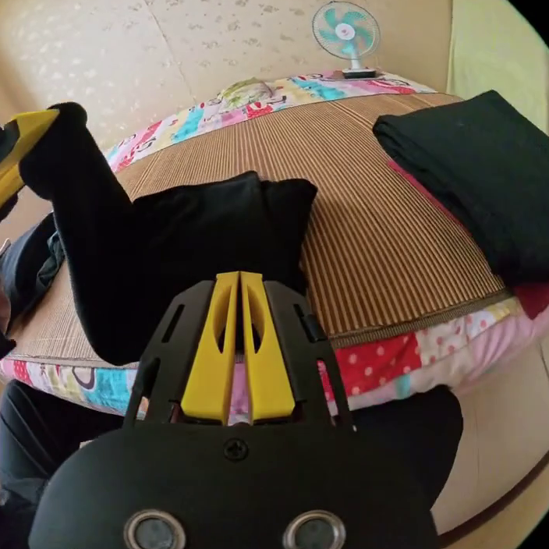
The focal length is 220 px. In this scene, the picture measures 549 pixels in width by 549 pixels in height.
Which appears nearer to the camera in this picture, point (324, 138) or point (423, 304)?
point (423, 304)

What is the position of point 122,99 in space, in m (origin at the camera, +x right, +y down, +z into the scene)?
(-0.955, -1.214, 0.978)

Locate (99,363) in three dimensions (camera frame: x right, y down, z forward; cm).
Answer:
(-26.2, 13.8, 25.0)

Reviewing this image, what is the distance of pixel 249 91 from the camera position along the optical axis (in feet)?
3.040

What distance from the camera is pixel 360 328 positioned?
0.712 feet

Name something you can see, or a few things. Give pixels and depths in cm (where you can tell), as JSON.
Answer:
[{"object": "bed", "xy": [391, 266], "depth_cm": 25.1}, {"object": "folded black garment", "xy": [493, 172]}, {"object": "black long sleeve", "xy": [172, 242]}]

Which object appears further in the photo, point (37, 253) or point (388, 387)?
point (37, 253)

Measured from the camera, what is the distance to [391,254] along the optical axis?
10.26 inches

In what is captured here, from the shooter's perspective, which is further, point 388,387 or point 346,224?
point 346,224

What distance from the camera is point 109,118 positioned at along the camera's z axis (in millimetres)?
1039

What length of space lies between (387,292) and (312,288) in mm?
86

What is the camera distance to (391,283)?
0.239m

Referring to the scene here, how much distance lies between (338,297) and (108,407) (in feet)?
1.213

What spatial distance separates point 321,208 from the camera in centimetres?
33.0

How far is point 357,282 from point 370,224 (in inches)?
3.93

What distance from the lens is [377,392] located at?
0.678 ft

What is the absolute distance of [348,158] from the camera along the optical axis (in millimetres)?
407

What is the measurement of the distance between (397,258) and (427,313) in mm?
76
